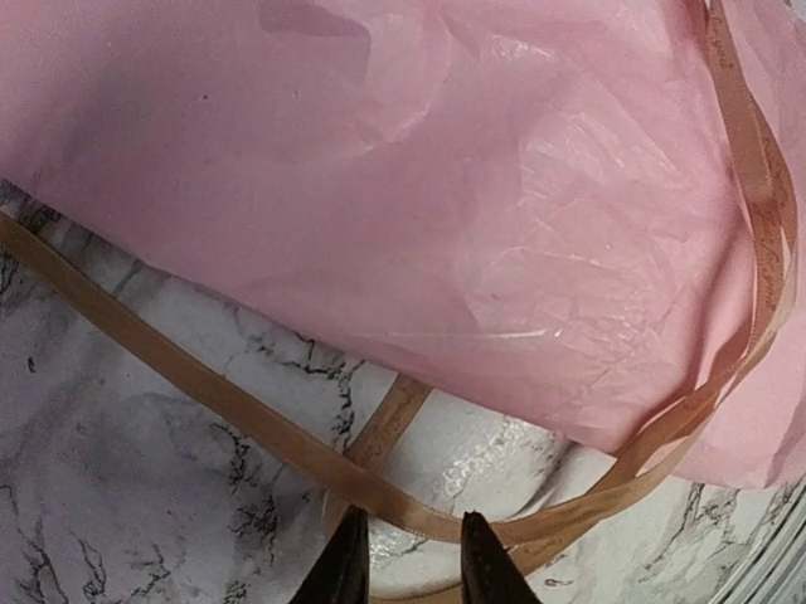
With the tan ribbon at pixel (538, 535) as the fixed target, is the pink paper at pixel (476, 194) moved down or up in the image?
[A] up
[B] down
[B] down
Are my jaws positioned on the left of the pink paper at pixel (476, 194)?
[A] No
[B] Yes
[B] Yes
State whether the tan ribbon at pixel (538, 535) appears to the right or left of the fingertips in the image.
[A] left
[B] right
[B] right
